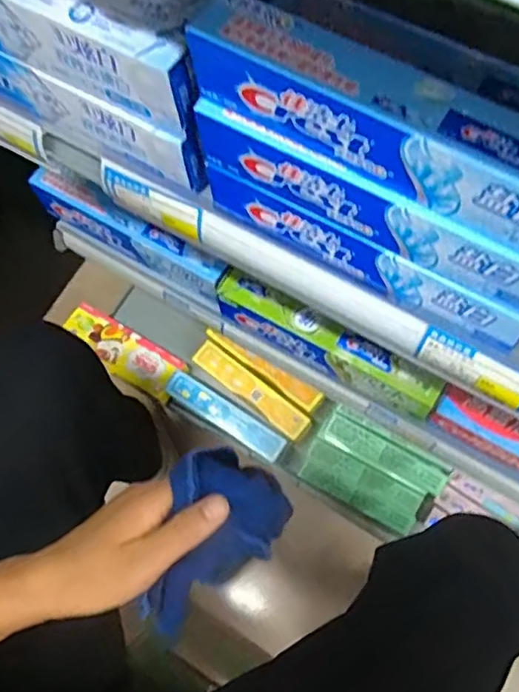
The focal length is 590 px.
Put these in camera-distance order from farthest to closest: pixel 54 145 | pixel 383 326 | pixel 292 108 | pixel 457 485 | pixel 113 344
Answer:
pixel 113 344, pixel 457 485, pixel 54 145, pixel 383 326, pixel 292 108

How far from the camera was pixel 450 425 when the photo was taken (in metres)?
0.492

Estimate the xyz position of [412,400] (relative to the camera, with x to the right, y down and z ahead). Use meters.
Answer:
(0.131, 0.046, 0.499)

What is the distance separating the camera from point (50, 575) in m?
0.329

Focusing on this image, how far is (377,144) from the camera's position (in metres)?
0.269

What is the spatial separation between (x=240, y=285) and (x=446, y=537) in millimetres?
283

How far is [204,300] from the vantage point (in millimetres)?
596

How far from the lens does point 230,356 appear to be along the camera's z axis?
740 millimetres

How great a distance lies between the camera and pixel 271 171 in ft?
1.055

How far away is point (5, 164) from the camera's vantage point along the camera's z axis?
109.5cm

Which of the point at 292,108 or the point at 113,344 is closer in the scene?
the point at 292,108

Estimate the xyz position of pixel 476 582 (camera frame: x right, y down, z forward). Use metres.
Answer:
(0.179, 0.195, 0.466)

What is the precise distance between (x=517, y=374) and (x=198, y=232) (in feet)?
0.725

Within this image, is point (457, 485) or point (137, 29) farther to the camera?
point (457, 485)

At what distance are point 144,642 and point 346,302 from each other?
47.2 cm

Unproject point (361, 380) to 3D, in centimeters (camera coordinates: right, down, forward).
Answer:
(9.1, 3.1, 51.9)

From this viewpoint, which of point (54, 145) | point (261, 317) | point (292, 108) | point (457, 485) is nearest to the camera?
point (292, 108)

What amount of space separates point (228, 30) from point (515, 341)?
210 mm

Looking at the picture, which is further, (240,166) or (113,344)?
(113,344)

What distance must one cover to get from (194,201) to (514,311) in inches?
8.23

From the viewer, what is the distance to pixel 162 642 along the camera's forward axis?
63.8 centimetres

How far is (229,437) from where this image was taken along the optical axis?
2.349ft

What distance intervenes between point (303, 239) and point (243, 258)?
2.42 inches
